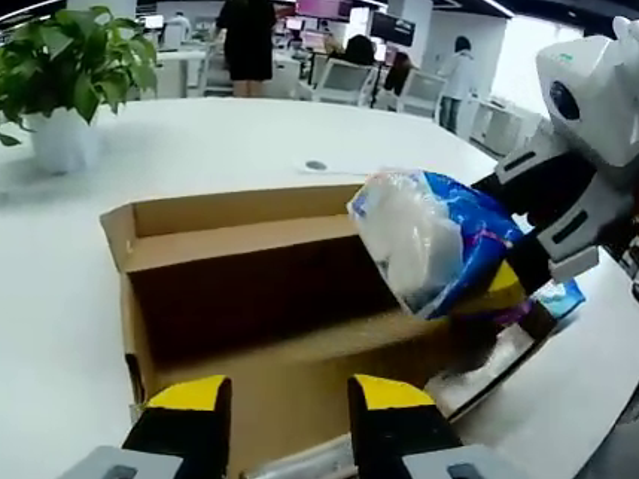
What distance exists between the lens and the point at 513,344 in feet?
0.683

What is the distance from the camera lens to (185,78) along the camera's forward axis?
2.640m

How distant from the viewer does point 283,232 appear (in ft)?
1.049

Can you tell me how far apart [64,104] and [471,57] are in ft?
12.975

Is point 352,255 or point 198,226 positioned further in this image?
point 198,226

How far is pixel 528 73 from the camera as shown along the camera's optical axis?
3906mm

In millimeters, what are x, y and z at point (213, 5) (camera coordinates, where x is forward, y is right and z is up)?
(4747, -1993, 4715)

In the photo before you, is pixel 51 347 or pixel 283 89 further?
pixel 283 89

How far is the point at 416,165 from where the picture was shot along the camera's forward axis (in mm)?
682

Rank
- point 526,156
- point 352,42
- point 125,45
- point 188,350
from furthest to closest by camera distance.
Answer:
point 352,42 → point 125,45 → point 188,350 → point 526,156

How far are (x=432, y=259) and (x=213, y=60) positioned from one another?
3.177 meters

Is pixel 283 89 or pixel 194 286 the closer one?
pixel 194 286

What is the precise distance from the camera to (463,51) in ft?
9.529

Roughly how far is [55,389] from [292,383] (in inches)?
7.78

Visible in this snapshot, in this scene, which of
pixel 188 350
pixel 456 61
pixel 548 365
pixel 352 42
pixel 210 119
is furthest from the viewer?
pixel 456 61

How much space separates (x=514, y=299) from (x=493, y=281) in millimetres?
20

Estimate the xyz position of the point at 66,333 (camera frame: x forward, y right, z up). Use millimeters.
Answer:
(204, -223, -85)

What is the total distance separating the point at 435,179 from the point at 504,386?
22.5cm

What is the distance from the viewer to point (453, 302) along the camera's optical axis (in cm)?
14.6

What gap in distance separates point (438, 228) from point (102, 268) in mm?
319

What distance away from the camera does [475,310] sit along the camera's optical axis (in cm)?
16.7

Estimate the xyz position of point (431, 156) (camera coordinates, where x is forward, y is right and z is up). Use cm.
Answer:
(76.9, 29.4, 21.4)

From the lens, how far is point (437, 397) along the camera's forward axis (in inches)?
6.62
